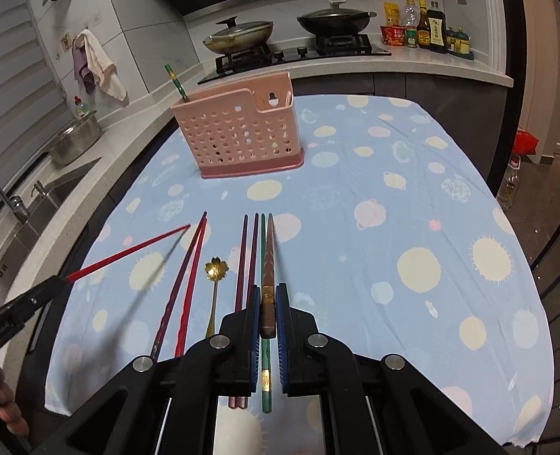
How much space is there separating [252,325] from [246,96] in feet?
1.007

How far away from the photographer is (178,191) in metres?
0.415

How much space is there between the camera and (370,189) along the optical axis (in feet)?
1.058

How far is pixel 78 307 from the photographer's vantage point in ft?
0.915

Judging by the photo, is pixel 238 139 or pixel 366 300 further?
pixel 238 139

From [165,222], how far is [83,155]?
64.7cm

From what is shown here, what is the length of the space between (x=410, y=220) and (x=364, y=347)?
0.539 ft

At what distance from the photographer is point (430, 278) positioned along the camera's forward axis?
22.1cm

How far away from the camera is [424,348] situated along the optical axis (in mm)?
177

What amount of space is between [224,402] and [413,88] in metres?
0.969

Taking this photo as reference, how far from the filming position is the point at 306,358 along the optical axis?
70 mm

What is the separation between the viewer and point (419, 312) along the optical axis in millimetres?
201

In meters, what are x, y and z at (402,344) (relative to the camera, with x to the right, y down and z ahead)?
(0.111, 0.104, 0.185)

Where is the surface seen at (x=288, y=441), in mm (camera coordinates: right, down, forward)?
(10, 174, 147)

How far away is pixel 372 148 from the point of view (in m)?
0.389

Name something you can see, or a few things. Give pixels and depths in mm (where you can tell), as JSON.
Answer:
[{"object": "green chopstick", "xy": [263, 251]}, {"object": "pink perforated utensil rack", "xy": [238, 138], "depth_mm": 356}, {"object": "brown chopstick", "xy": [267, 278]}, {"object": "flower-shaped bowl", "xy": [215, 278], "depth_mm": 274}, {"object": "stove", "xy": [295, 47]}]

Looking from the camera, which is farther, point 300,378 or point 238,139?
point 238,139

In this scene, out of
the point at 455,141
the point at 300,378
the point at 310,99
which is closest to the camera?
the point at 300,378
